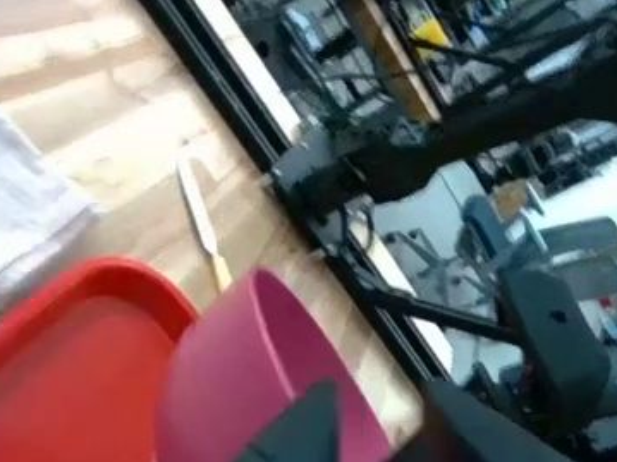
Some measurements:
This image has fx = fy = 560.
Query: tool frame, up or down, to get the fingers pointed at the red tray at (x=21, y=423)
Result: Down
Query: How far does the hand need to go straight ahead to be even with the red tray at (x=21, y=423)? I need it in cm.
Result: 17.7 centimeters
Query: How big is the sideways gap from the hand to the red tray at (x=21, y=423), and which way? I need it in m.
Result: Left 0.190 meters
